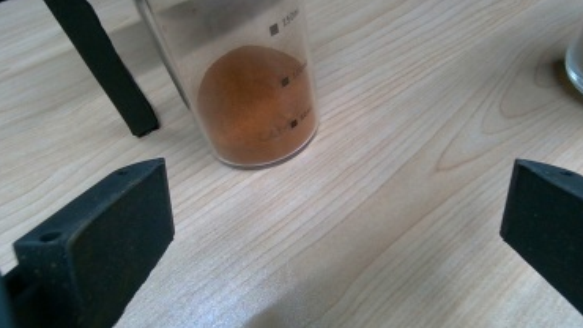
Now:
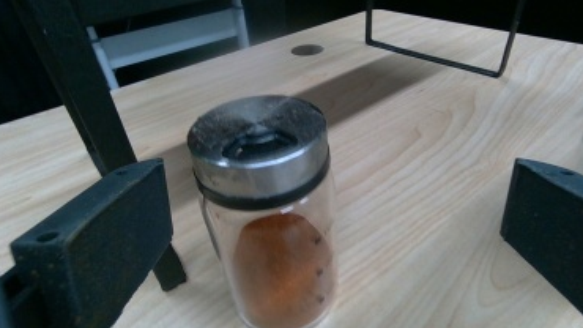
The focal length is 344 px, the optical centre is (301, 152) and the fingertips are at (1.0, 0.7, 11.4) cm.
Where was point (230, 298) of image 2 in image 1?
[202, 138]
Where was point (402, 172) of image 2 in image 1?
[407, 16]
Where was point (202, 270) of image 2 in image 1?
[176, 118]
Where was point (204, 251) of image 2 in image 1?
[177, 103]
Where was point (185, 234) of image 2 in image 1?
[159, 93]
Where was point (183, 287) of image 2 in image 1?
[156, 133]
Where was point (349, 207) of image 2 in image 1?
[340, 52]
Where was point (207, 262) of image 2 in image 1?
[181, 111]
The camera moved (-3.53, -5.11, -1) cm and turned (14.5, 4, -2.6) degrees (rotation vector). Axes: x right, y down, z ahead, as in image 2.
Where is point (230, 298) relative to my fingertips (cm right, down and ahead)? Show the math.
Same point in image 1: (202, 138)
Lens distortion: small
Without the rotation = (202, 138) rotated by (-14.5, -4, 2.6) degrees = (172, 222)
Shift in y = 222 - 298 = -76 px
Pixels from centre = 222 - 152 = 70 px
Depth = (focal length * move down - pixels from centre * move ahead) / shift = (344 * (-5.11) - 70 * (-1)) / (-76) = (-1757.84 - (-70)) / (-76) = -1687.84 / (-76) = 22.2 cm
Right of the camera = (x - centre x) * depth / focal length = (230 - 301) * 22.2 / 344 = -4.6 cm
Down from the camera = (y - centre y) * depth / focal length = (298 - 152) * 22.2 / 344 = 9.4 cm
Offset = (right, down, depth) - fingertips = (-4.6, 9.4, 22.2) - (1.0, 0.7, 11.4) = (-5.6, 8.7, 10.8) cm
Would the fingertips close on that exact spot? no
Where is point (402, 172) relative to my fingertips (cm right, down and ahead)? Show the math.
Same point in image 1: (407, 16)
Lens distortion: small
Without the rotation = (407, 16) rotated by (-14.5, -4, 2.6) degrees = (379, 115)
Shift in y = 115 - 172 = -57 px
Pixels from centre = 115 - 152 = -37 px
Depth = (focal length * move down - pixels from centre * move ahead) / shift = (344 * (-5.11) - (-37) * (-1)) / (-57) = (-1757.84 - 37) / (-57) = -1794.84 / (-57) = 31.5 cm
Right of the camera = (x - centre x) * depth / focal length = (402 - 301) * 31.5 / 344 = 9.2 cm
Down from the camera = (y - centre y) * depth / focal length = (172 - 152) * 31.5 / 344 = 1.8 cm
Offset = (right, down, depth) - fingertips = (9.2, 1.8, 31.5) - (1.0, 0.7, 11.4) = (8.2, 1.1, 20.1) cm
Would the fingertips close on that exact spot? no
